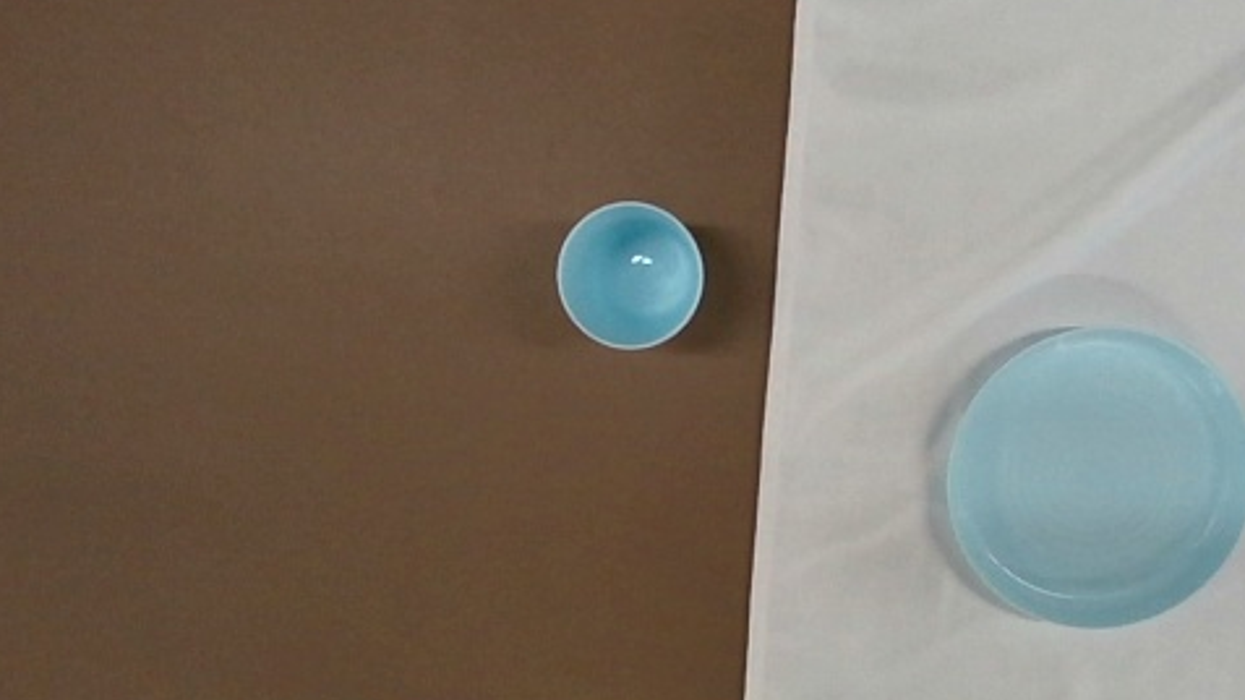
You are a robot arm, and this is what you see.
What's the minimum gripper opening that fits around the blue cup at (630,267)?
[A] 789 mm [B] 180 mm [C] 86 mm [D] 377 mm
C
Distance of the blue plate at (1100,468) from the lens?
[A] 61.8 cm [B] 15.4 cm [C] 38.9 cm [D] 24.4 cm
A
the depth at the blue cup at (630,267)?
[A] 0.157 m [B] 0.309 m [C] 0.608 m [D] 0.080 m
C
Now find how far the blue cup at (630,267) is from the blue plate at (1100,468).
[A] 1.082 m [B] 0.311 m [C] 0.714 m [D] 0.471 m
B
